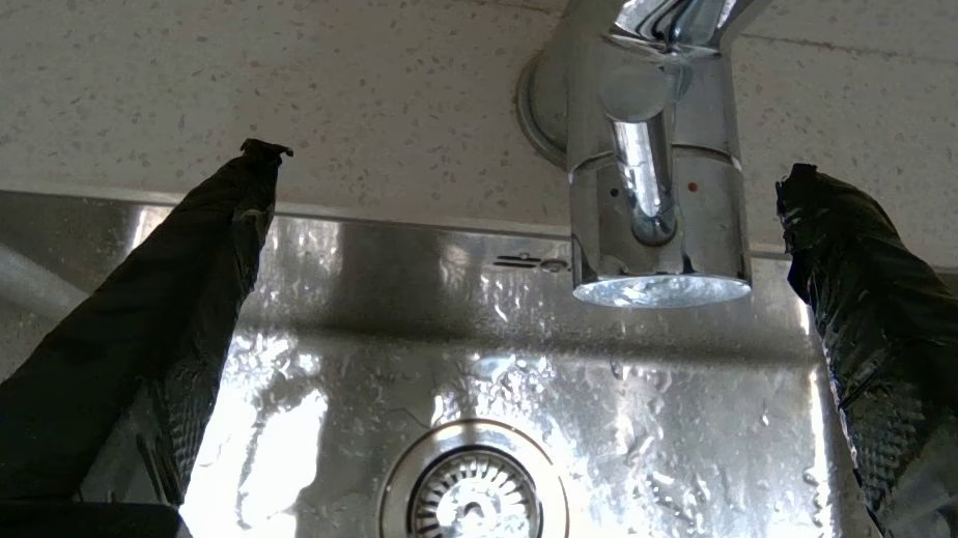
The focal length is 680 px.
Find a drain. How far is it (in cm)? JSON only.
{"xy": [472, 521], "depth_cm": 40.3}
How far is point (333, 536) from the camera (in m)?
0.40
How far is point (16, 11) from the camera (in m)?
0.24
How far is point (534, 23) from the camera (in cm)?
27.0
